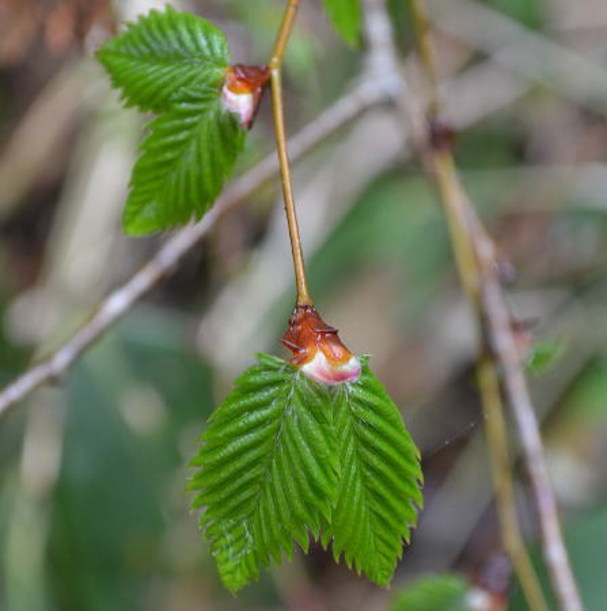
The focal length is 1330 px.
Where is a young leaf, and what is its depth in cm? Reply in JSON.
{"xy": [265, 469], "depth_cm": 14.2}
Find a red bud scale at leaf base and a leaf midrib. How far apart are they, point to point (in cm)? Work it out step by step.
Red bud scale at leaf base: at (319, 348), depth ≈ 14.1 cm
Leaf midrib: at (364, 479), depth ≈ 14.5 cm
Offset in the image plane ≈ 1.5 cm
Depth offset = 14.5 − 14.1 = 0.4 cm
Straight-line distance = √(offset in the image plane² + depth offset²) = √(1.5² + 0.4²) = 1.6 cm
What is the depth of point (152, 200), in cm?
15.6
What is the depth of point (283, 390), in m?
0.142
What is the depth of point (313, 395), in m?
0.141
